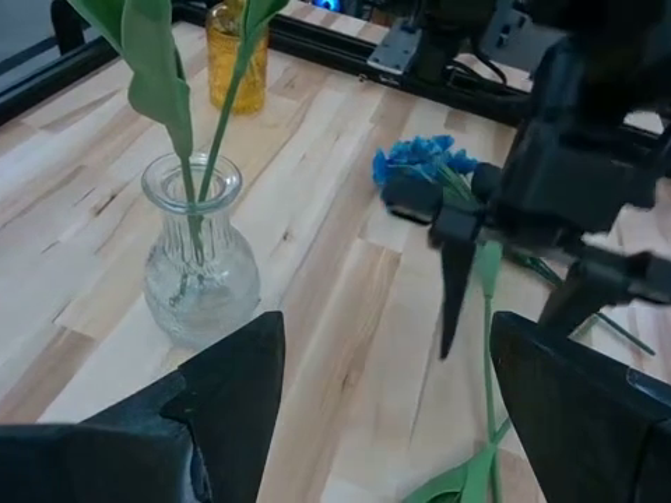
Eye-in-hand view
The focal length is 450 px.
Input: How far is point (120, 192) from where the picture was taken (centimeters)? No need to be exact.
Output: It's roughly 41 centimeters from the lens.
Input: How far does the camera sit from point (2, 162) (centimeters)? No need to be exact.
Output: Point (2, 162) sits about 42 centimeters away.
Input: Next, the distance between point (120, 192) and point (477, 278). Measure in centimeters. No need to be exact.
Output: Roughly 33 centimeters.
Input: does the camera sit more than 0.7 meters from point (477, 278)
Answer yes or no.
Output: No.
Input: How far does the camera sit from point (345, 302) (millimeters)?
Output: Maybe 371 millimeters.
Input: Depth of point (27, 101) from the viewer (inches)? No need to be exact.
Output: That's 18 inches.
